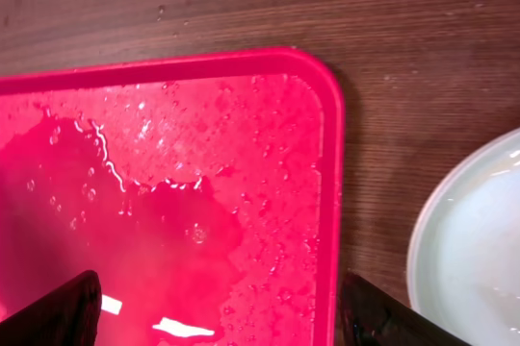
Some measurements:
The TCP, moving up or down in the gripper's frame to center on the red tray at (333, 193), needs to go 3 cm down.
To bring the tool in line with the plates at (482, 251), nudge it right.
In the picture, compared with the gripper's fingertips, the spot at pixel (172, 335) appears lower.
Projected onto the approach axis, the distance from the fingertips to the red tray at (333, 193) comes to 12 cm.
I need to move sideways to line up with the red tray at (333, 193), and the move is 8 cm right.
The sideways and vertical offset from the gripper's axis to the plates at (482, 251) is 16 cm right and 5 cm down.
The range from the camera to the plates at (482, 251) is 19 cm.
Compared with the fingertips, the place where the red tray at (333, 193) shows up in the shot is higher.
